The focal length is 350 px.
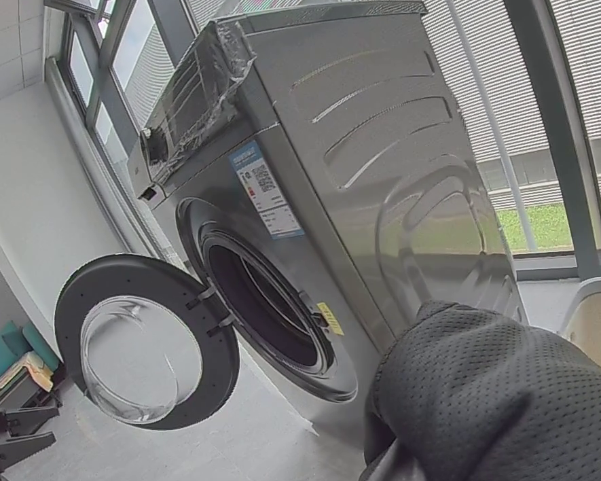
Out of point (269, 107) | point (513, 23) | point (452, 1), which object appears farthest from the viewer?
point (452, 1)

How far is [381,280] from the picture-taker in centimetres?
42.5

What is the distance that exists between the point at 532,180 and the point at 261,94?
856 millimetres

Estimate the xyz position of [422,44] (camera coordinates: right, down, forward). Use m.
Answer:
(0.178, -0.326, 0.512)

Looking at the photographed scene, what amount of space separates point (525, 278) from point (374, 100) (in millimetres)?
887

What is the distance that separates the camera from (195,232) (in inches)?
27.60

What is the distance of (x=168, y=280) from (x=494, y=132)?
906 millimetres

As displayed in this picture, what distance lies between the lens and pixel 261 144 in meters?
0.360

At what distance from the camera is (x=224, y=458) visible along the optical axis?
108.1cm

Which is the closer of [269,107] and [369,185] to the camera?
[269,107]

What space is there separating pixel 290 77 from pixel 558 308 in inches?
35.66

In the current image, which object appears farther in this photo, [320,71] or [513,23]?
[513,23]

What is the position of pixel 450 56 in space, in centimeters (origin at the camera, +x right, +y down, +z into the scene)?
(38.4, -52.3, 85.6)

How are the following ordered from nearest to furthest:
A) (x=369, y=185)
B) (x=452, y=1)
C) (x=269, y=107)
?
(x=269, y=107) → (x=369, y=185) → (x=452, y=1)

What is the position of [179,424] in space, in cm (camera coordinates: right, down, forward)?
(-33.2, 45.2, 87.1)

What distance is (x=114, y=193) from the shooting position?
159.36 inches

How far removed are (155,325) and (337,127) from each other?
0.603 m

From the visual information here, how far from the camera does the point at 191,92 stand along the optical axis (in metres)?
0.401

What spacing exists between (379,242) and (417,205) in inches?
3.70

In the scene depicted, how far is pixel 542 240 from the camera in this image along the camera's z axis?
3.057 ft

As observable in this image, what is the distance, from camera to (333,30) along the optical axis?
41.0cm

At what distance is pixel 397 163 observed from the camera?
45.9 centimetres
